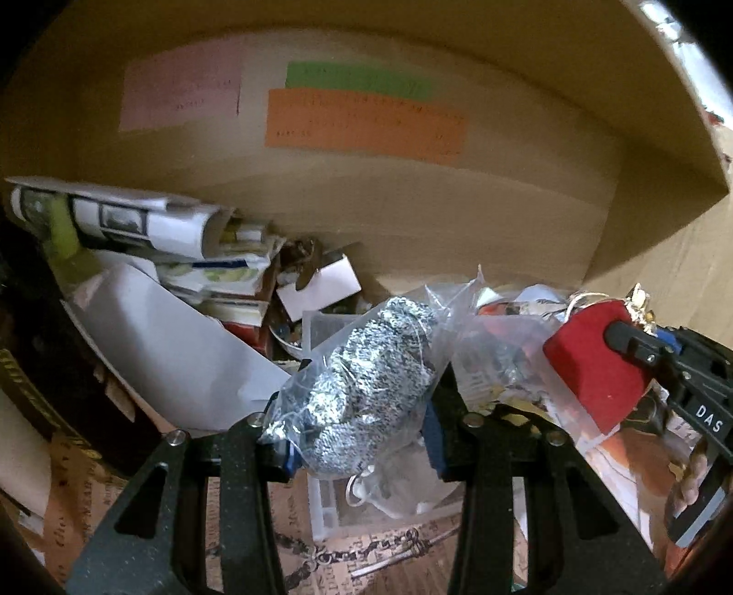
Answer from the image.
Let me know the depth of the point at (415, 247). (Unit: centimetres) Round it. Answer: 33 centimetres
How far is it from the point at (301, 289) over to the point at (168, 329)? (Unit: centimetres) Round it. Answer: 11 centimetres
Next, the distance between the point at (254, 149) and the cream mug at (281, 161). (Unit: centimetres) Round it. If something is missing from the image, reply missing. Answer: missing
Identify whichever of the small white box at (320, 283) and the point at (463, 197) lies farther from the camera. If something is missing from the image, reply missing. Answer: the point at (463, 197)
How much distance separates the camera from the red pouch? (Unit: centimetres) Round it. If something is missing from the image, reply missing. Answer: 12 centimetres
